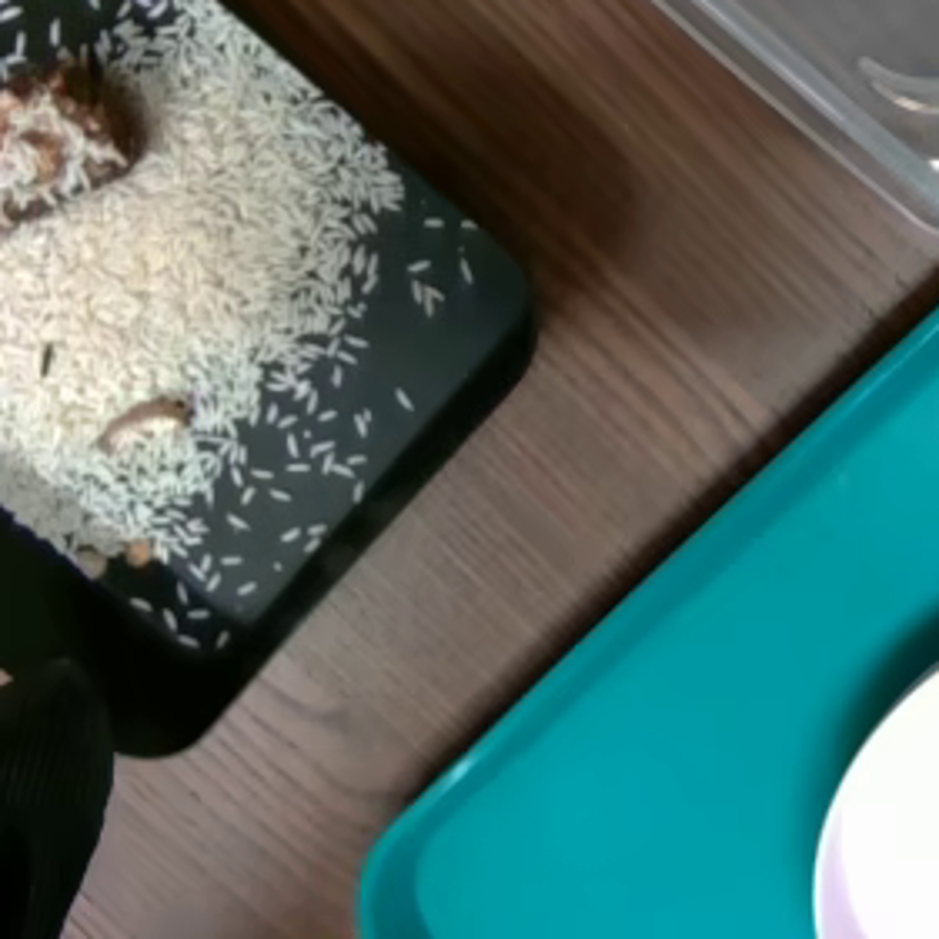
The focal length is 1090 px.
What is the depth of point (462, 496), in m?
0.324
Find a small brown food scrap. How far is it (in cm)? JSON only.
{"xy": [15, 152], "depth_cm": 28.4}
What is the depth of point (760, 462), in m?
0.315
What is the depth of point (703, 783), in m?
0.334
